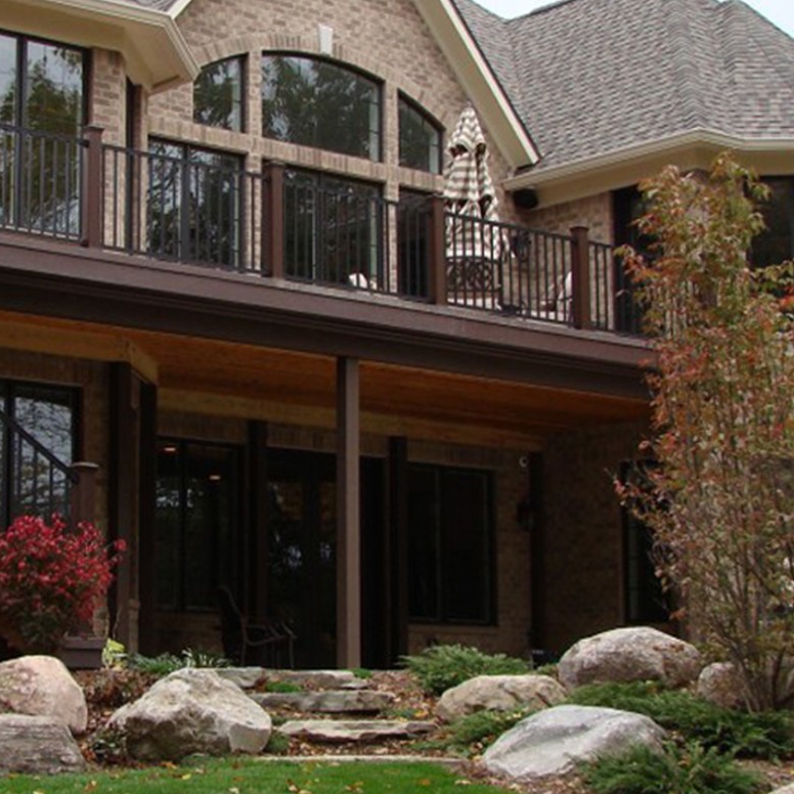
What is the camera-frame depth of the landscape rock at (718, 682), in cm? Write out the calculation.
Opposite edges: (696, 687), (744, 687)
Physical span parallel to the image plane ≈ 31.0 cm
Span in the image = 744 - 696 = 48 px
Focal length ≈ 1950 px
Distance from the camera = focal length * physical span / span in the image = 1950 * 31.0 / 48 = 1259.4 cm
